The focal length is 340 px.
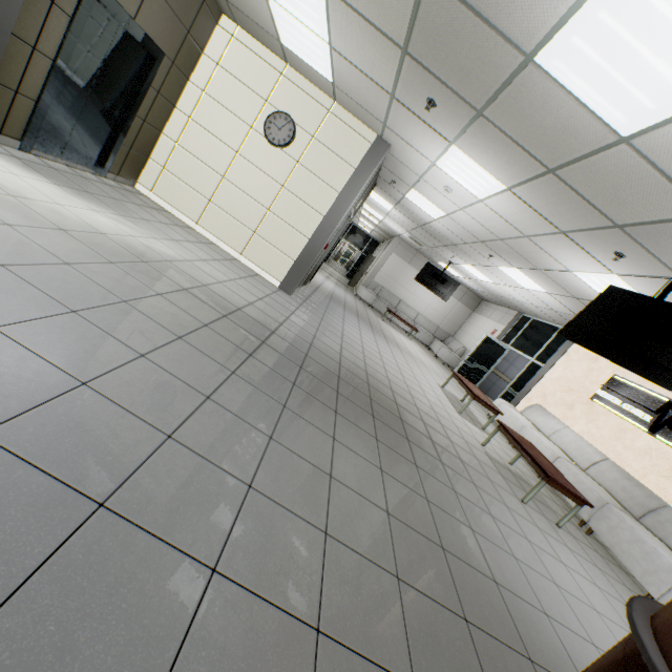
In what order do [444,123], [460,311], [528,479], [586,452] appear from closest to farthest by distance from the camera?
[444,123] → [528,479] → [586,452] → [460,311]

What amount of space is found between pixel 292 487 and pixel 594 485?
19.8 feet

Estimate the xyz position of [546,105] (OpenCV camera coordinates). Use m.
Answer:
(1.81, -1.98, 2.88)

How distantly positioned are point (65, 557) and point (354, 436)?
2298mm

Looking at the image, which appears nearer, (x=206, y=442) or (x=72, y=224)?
(x=206, y=442)

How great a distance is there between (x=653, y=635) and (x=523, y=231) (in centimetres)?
547

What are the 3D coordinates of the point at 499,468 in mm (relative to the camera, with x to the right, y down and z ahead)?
(2591, 2108, 5332)

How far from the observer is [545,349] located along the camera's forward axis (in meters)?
10.0

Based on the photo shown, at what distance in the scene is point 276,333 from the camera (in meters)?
4.23

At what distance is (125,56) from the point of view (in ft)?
15.5

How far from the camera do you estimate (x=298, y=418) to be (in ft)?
9.05

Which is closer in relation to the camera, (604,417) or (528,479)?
(528,479)

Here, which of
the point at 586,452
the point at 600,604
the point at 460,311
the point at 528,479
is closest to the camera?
the point at 600,604

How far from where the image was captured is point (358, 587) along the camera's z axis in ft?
5.55

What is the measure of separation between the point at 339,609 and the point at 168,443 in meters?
1.13

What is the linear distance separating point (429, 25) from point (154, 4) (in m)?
4.00

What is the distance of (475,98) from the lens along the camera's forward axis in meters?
3.40

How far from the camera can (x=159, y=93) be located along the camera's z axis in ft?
18.0

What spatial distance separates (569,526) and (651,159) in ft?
16.2

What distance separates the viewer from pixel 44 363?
167cm

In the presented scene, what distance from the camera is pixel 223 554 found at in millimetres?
1404

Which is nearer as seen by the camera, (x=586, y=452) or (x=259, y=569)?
(x=259, y=569)

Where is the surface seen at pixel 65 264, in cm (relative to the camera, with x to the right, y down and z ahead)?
(-206, -55, 256)
